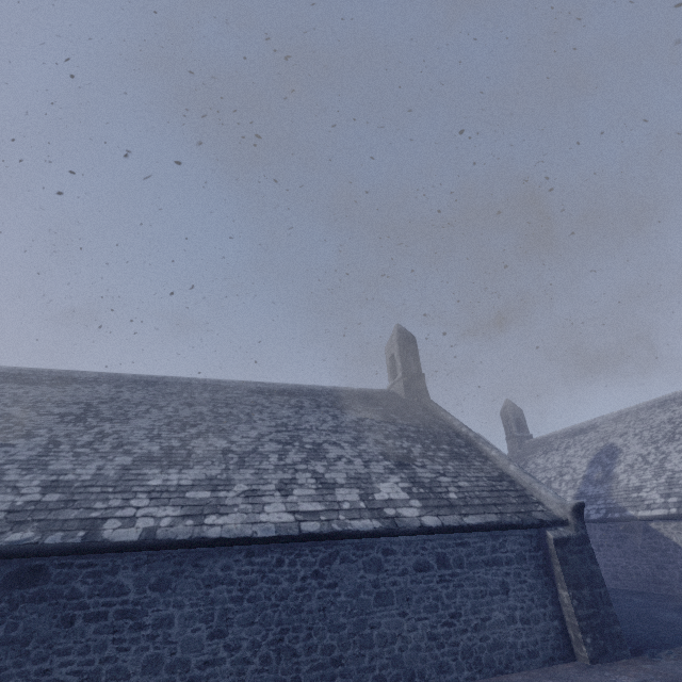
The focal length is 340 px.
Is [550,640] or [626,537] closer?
[550,640]

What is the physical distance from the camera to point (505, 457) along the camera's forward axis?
11.9 metres

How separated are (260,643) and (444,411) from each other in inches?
435

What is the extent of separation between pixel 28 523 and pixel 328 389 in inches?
444

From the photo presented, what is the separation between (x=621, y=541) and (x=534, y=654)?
12.3 m

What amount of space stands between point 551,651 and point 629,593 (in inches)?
438

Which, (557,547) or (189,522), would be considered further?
(557,547)

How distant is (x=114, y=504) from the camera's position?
743 cm

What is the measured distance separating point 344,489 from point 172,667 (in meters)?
4.75

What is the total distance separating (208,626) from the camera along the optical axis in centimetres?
645

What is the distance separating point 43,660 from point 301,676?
4.40 m

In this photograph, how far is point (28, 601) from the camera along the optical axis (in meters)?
5.96

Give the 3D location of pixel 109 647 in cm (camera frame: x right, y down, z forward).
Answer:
(-405, 536, 596)

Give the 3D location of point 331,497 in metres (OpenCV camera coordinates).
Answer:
(-0.23, 4.02, 8.79)

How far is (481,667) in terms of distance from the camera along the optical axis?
734 centimetres

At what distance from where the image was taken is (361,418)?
13664mm

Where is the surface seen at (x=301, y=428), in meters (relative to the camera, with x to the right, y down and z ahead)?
(-1.41, 3.10, 12.02)

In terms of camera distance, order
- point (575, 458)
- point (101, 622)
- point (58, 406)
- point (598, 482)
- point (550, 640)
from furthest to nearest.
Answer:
point (575, 458), point (598, 482), point (58, 406), point (550, 640), point (101, 622)

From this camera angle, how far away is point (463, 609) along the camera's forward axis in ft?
25.6

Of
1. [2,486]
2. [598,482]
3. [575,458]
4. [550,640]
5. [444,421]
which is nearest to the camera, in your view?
[2,486]

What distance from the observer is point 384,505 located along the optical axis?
880cm

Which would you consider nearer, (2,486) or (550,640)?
(2,486)

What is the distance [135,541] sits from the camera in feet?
21.7
